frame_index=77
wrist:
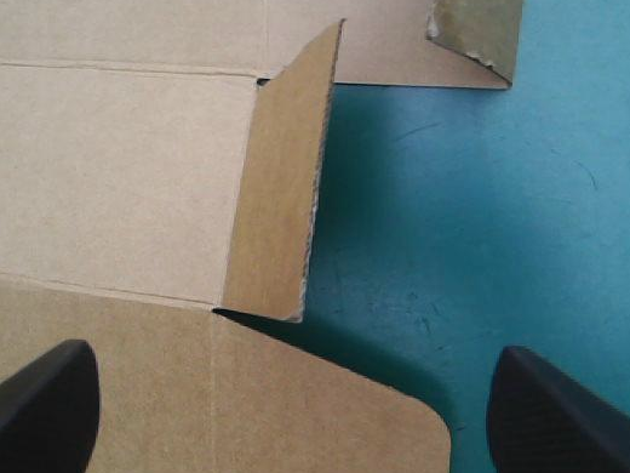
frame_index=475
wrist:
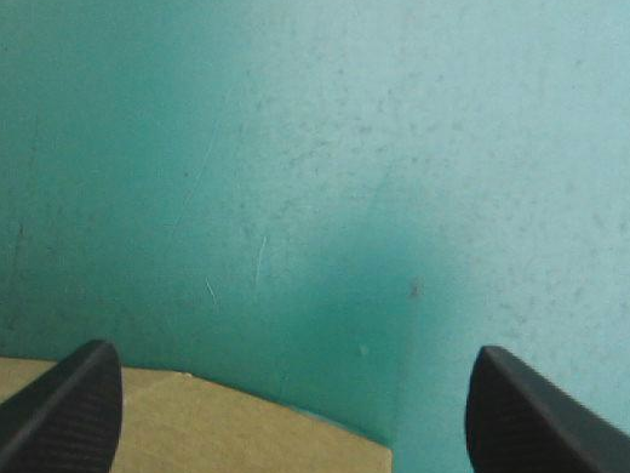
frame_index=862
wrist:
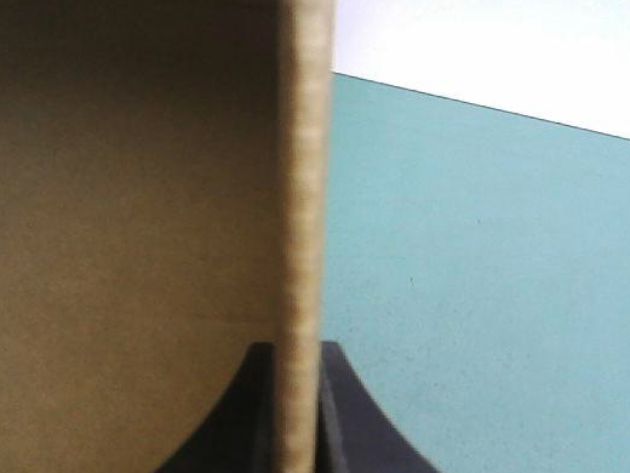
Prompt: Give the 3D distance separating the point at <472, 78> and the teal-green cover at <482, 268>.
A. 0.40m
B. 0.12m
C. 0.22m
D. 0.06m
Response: C

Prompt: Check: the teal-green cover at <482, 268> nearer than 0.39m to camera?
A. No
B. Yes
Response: A

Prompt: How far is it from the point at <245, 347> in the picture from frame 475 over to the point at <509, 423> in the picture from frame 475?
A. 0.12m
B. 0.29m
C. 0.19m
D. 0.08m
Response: C

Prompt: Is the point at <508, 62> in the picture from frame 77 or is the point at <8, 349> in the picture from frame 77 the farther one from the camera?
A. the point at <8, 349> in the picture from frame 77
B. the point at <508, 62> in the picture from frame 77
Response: A

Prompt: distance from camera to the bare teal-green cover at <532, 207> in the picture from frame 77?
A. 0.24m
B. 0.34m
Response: A

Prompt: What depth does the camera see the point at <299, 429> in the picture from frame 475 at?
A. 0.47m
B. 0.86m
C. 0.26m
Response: C

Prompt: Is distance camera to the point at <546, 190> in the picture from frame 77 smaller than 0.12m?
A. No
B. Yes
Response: A

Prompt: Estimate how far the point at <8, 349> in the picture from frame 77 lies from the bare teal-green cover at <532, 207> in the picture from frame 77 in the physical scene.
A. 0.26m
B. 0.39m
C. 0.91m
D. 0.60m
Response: A

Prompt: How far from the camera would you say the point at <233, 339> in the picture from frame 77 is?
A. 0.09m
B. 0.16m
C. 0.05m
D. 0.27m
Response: D

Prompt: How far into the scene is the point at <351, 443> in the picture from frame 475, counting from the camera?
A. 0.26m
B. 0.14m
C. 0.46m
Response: A

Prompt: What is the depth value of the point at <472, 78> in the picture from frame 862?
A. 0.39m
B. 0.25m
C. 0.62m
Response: C

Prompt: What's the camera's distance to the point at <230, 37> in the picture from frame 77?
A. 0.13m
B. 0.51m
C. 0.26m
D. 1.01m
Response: C

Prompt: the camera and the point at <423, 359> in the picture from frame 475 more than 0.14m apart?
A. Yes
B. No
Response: A

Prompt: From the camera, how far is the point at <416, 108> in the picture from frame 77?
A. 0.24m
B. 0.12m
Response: A

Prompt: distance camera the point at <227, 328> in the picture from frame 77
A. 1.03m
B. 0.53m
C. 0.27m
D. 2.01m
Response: C

